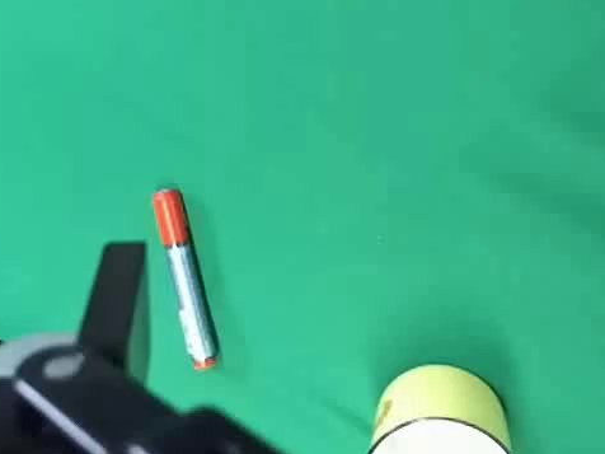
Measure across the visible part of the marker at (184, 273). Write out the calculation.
Physical size ~ 13.1 cm
Endpoints: (164, 190), (207, 369)
Size in the image = sqrt((207 - 164)**2 + (369 - 190)**2) = 184 px
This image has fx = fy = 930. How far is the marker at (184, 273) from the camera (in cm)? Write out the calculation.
Depth = focal length * physical size / size in the image = 930 * 13.1 / 184 = 66.2 cm
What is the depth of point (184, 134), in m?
0.631
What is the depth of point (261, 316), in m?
0.655
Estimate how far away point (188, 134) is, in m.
0.630
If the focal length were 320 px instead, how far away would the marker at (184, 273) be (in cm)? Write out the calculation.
Depth = focal length * physical size / size in the image = 320 * 13.1 / 184 = 22.8 cm
